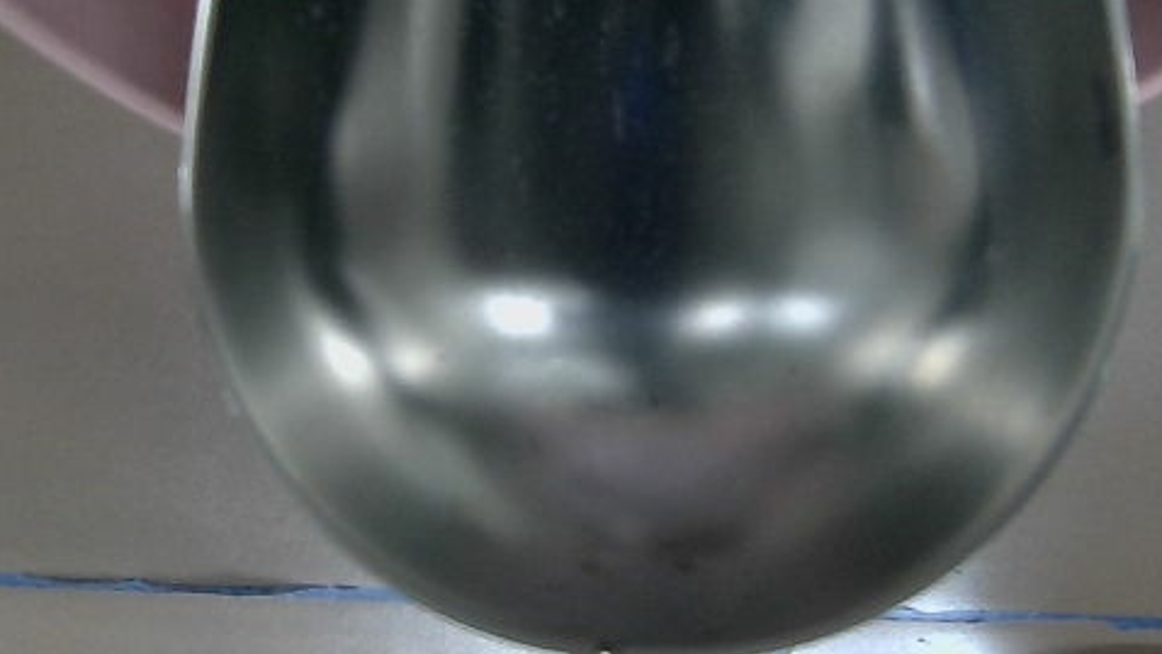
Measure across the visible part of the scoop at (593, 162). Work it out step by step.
True size ≈ 9.3 cm
Endpoints: (185, 162), (1129, 162)
Size in the image = 1129 − 185 = 944 px
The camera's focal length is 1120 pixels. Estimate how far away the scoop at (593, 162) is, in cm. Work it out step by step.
Depth = focal length × true size ÷ size in the image = 1120 × 9.3 ÷ 944 = 11.0 cm
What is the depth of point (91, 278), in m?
0.30
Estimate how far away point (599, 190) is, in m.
0.11
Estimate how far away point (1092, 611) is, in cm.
45.2
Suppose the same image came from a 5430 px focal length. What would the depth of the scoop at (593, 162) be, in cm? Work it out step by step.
Depth = focal length × true size ÷ size in the image = 5430 × 9.3 ÷ 944 = 53.5 cm
